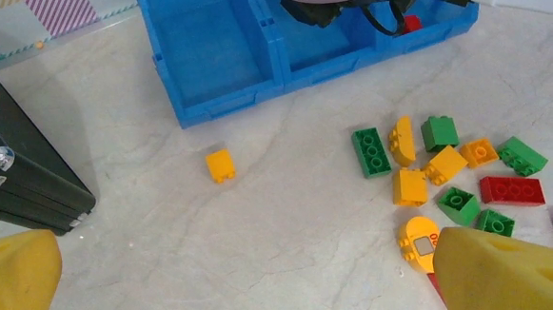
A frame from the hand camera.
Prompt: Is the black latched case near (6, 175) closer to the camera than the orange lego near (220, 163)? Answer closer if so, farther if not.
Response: closer

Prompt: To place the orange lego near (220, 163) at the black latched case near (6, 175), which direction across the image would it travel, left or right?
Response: left

